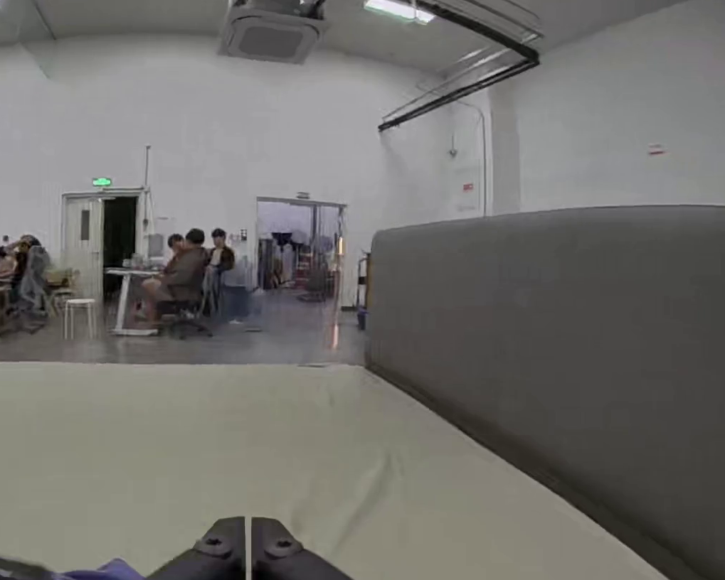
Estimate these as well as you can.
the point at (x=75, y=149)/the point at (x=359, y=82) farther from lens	the point at (x=359, y=82)
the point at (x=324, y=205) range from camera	7.73 m
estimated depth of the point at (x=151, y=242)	6.20 m
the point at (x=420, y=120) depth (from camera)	8.37 m
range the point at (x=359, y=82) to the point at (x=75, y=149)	5.60 m
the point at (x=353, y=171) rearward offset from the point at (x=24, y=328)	4.24 m
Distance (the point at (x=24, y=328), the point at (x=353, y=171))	6.31 m
